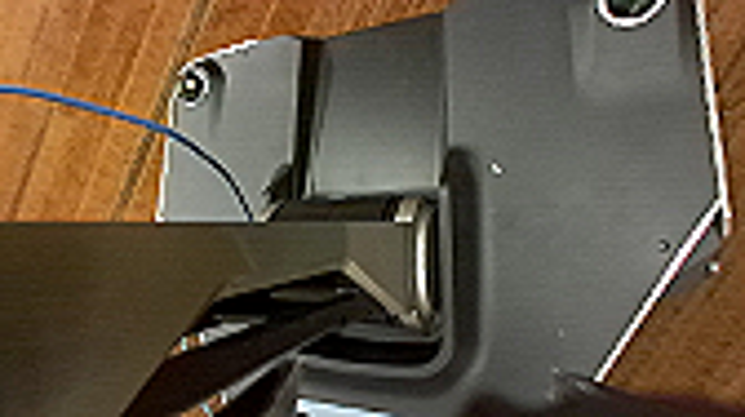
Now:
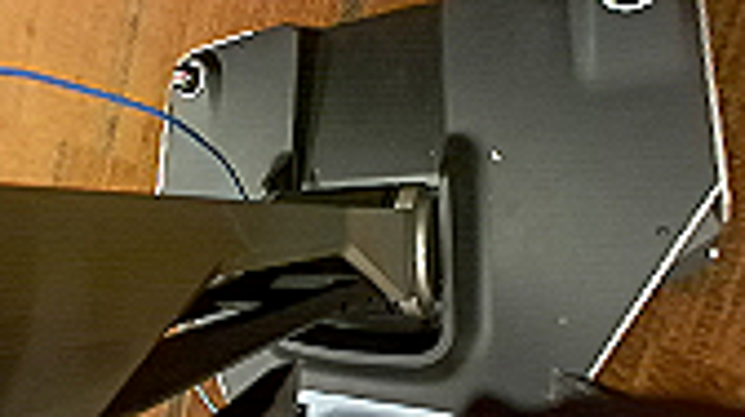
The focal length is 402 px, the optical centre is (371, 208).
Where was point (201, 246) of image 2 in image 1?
moved
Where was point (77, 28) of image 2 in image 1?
out of view
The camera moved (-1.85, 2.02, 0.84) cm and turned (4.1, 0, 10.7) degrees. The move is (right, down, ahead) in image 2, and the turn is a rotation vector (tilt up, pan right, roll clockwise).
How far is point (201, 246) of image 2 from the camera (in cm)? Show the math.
In image 1: it moved, so can't triangulate
Depth ≈ 14.9 cm
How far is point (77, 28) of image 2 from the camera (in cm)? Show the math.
In image 1: out of view, so can't triangulate
Depth ≈ 110.1 cm
